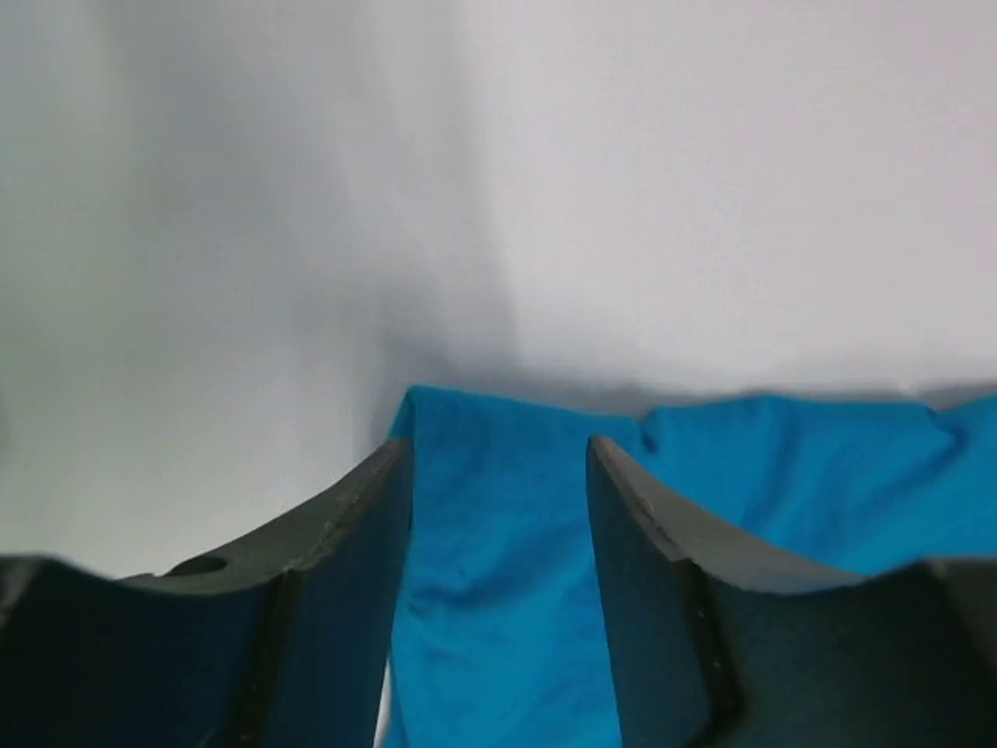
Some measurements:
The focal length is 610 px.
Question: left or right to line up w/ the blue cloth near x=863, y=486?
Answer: Right, that's it.

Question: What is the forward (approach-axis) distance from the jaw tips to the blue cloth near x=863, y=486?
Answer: Something like 3.8 cm.

